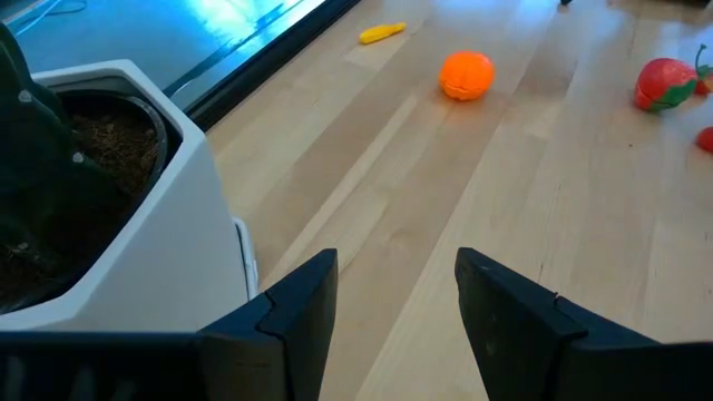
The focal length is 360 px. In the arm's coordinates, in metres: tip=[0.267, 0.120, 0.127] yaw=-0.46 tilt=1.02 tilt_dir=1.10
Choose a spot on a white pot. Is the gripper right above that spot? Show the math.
White pot: at (172, 274)
Where the gripper would land: (375, 377)
Offset right in the picture: about -0.085 m
Offset up in the picture: about 0.015 m
Picture right, in the arm's axes = (cos(yaw), sin(yaw)) = (cos(-0.46), sin(-0.46)) = (0.896, -0.444)
Picture up, in the arm's axes = (-sin(yaw), cos(yaw)) = (0.444, 0.896)
Move = offset right * picture right + offset up * picture up = -0.085 * (0.896, -0.444) + 0.015 * (0.444, 0.896) = (-0.070, 0.051) m
Target = tip + move = (0.267, 0.120) + (-0.070, 0.051) = (0.197, 0.171) m
Distance to move = sqrt((-0.070)^2 + 0.051^2) = 0.087 m
Lined up (within 0.02 m)? 0.087 >= 0.02, so no
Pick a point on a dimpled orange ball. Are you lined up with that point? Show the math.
Dimpled orange ball: at (466, 77)
Where the gripper would land: (375, 377)
Offset right in the picture: about 0.093 m
Offset up in the picture: about 0.260 m
Picture right, in the arm's axes = (cos(yaw), sin(yaw)) = (cos(-0.46), sin(-0.46)) = (0.896, -0.444)
Picture up, in the arm's axes = (-sin(yaw), cos(yaw)) = (0.444, 0.896)
Move = offset right * picture right + offset up * picture up = 0.093 * (0.896, -0.444) + 0.260 * (0.444, 0.896) = (0.199, 0.192) m
Target = tip + move = (0.267, 0.120) + (0.199, 0.192) = (0.466, 0.312) m
Distance to move = sqrt(0.199^2 + 0.192^2) = 0.277 m
Lined up (within 0.02 m)? 0.277 >= 0.02, so no
